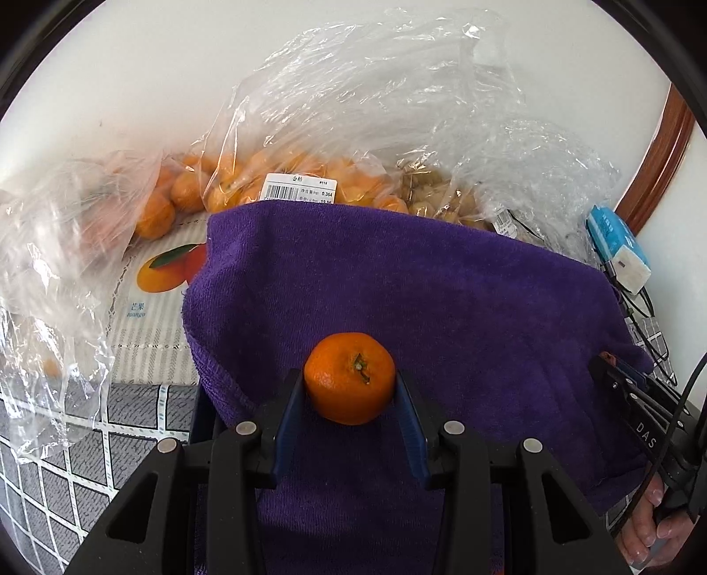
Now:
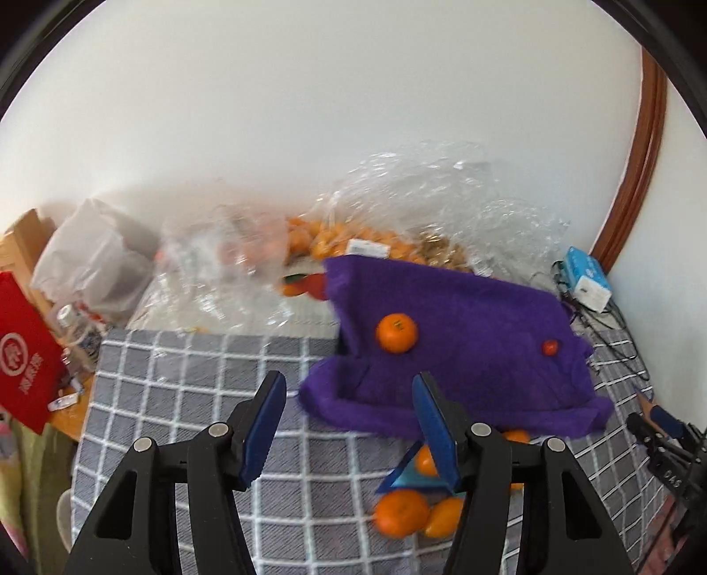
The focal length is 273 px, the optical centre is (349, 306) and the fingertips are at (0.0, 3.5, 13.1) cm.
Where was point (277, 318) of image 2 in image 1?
[130, 342]
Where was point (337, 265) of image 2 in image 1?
[232, 225]
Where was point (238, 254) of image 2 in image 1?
[76, 231]
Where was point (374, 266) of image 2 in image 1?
[305, 220]
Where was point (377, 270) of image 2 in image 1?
[308, 228]
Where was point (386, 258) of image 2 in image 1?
[332, 202]
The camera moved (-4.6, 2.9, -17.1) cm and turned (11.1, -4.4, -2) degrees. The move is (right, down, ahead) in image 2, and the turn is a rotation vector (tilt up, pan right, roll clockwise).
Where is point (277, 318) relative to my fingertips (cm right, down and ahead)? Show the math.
Match in image 1: (130, 342)
Lens distortion: too large to triangulate
Depth by eye ≈ 28.4 cm
Right of the camera ≈ -7.7 cm
Down from the camera ≈ 1.3 cm
From the fingertips = (right, down, depth) - fingertips = (-7.7, 1.3, 28.4) - (0.0, 3.5, 13.1) = (-7.7, -2.2, 15.3) cm
Would the fingertips close on that exact spot? no
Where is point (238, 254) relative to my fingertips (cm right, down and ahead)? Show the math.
Match in image 1: (76, 231)
Lens distortion: too large to triangulate
Depth by eye ≈ 29.8 cm
Right of the camera ≈ -13.0 cm
Down from the camera ≈ -6.1 cm
From the fingertips = (right, down, depth) - fingertips = (-13.0, -6.1, 29.8) - (0.0, 3.5, 13.1) = (-13.0, -9.6, 16.7) cm
Would the fingertips close on that exact spot? no
